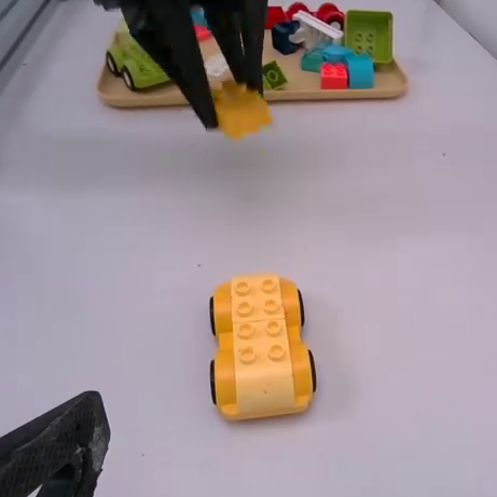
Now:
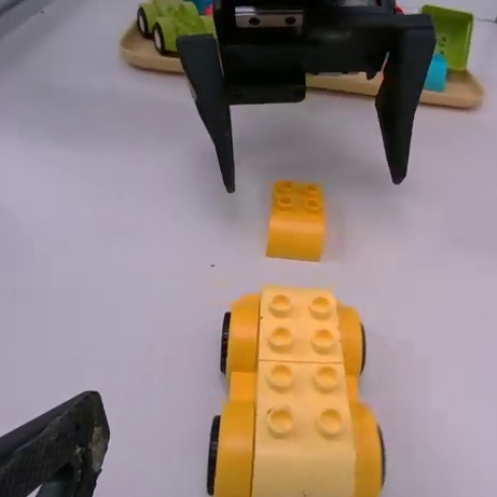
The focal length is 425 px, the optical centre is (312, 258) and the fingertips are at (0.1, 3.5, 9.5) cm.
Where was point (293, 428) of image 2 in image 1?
[254, 358]
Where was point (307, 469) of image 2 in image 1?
[265, 378]
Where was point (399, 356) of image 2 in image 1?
[332, 309]
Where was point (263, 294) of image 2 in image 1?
[231, 282]
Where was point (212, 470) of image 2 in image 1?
[213, 390]
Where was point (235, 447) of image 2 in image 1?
[225, 375]
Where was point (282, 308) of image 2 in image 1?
[244, 290]
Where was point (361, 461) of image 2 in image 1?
[296, 370]
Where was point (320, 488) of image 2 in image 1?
[273, 387]
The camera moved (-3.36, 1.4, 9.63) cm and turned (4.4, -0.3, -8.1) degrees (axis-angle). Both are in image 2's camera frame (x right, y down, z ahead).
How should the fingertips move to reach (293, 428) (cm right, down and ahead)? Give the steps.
Same point in image 1: (254, 358)
Lens distortion: small
With the camera's turn undone = (254, 358) rotated by (-4.4, 0.3, 8.1) degrees = (239, 384)
Disparity in x = 239 - 293 = -54 px
Pixels from centre = 239 - 312 = -73 px
Depth = (focal length * move right - pixels from centre * move ahead) / disparity = (425 * (-3.36) - (-73) * 9.63) / (-54) = (-1428 - (-702.99)) / (-54) = -725.01 / (-54) = 13.4 cm
Right of the camera = (x - centre x) * depth / focal length = (293 - 312) * 13.4 / 425 = -0.6 cm
Down from the camera = (y - centre y) * depth / focal length = (428 - 258) * 13.4 / 425 = 5.4 cm
From the fingertips = (right, down, depth) - fingertips = (-0.6, 5.4, 13.4) - (0.1, 3.5, 9.5) = (-0.7, 1.9, 3.9) cm
Would closing now pinch that exact spot? no
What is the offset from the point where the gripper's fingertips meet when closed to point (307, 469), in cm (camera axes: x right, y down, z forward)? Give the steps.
Same point in image 1: (265, 378)
Lens distortion: small
With the camera's turn undone = (265, 378) rotated by (-4.4, 0.3, 8.1) degrees = (247, 406)
Disparity in y = 406 - 469 = -63 px
Pixels from centre = 406 - 258 = 148 px
Depth = (focal length * move down - pixels from centre * move ahead) / disparity = (425 * 1.4 - 148 * 9.63) / (-63) = (595 - 1425.24) / (-63) = -830.24 / (-63) = 13.2 cm
Right of the camera = (x - centre x) * depth / focal length = (307 - 312) * 13.2 / 425 = -0.2 cm
Down from the camera = (y - centre y) * depth / focal length = (469 - 258) * 13.2 / 425 = 6.6 cm
From the fingertips = (right, down, depth) - fingertips = (-0.2, 6.6, 13.2) - (0.1, 3.5, 9.5) = (-0.3, 3.1, 3.7) cm
Would closing now pinch that exact spot? no
